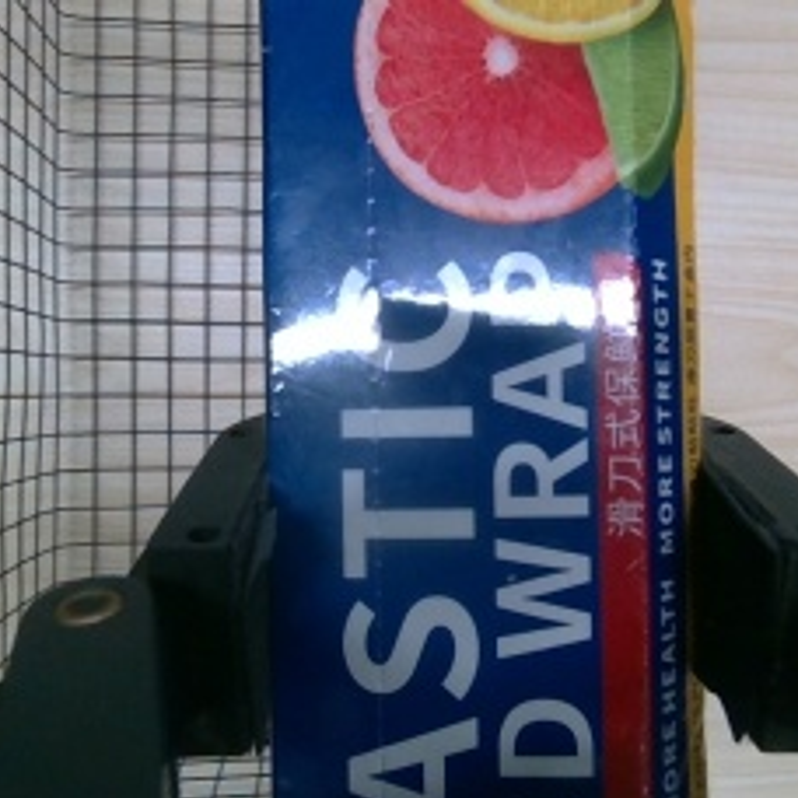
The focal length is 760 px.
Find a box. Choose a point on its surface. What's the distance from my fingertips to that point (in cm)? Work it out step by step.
Where the fingertips would meet: pixel (467, 470), depth ≈ 11.4 cm
Box: pixel (481, 257), depth ≈ 7.5 cm
Forward = object depth − fingertip depth = 7.5 − 11.4 = -3.9 cm
Right of the fingertips ≈ -0.2 cm
Down from the fingertips ≈ -2.4 cm
Distance = √(forward² + right² + down²) = √((-3.9)² + (-0.2)² + (-2.4)²) = 4.6 cm
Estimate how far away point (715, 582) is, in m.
0.077
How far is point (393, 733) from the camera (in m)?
0.075
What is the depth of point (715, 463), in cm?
8.1
